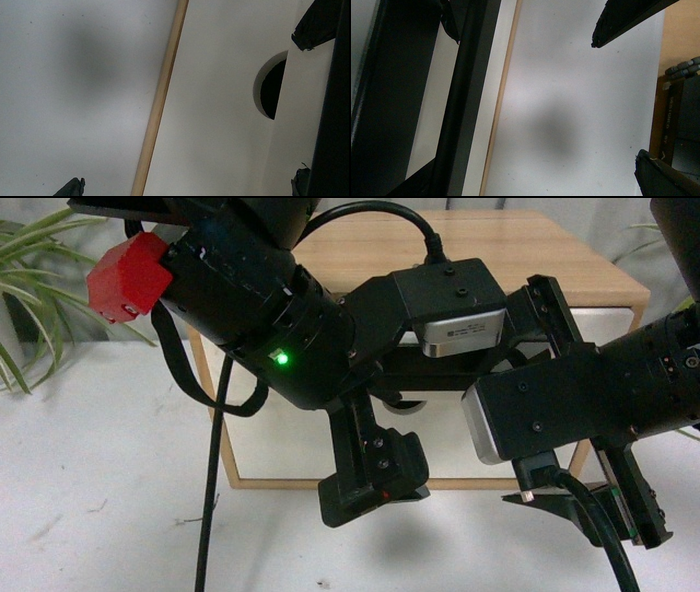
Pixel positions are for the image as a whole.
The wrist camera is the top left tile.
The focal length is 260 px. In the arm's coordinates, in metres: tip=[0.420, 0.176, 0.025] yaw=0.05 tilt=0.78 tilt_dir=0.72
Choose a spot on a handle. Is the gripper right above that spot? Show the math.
Handle: at (336, 126)
Going straight down, the gripper lands at: (69, 140)
Error right in the picture ≈ 0.002 m
Error up in the picture ≈ 0.025 m
Picture right, in the arm's axes = (cos(yaw), sin(yaw)) = (cos(0.05), sin(0.05)) = (0.999, 0.050)
Picture up, in the arm's axes = (-sin(yaw), cos(yaw)) = (-0.050, 0.999)
Move = error right × picture right + error up × picture up = 0.002 × (0.999, 0.050) + 0.025 × (-0.050, 0.999) = (0.001, 0.025) m
New position = tip + move = (0.420, 0.176) + (0.001, 0.025) = (0.421, 0.201) m
Distance to move = √(0.001² + 0.025²) = 0.025 m
Lined up (within 0.02 m)? 0.025 ≥ 0.02, so no
